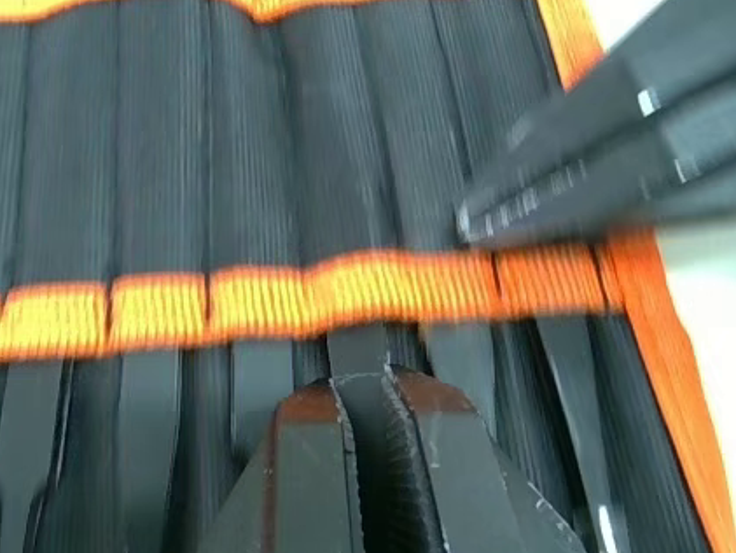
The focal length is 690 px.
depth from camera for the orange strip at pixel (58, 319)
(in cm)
10.9 centimeters

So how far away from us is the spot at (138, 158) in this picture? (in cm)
12.6 centimeters

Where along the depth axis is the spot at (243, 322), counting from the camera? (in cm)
11.1 centimeters

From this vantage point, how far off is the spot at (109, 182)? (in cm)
12.4 centimeters

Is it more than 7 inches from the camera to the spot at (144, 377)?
no

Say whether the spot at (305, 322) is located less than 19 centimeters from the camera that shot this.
yes

